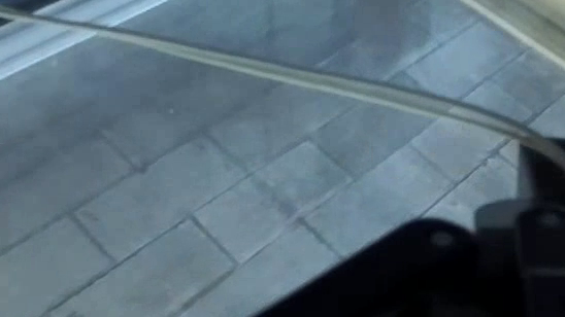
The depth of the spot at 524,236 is 11.8 cm.
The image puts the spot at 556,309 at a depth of 9.2 cm.
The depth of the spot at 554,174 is 14.0 cm.
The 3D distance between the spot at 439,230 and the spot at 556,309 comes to 2.9 cm.
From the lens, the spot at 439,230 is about 11.9 cm away.
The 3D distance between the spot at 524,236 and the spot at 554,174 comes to 2.7 cm.
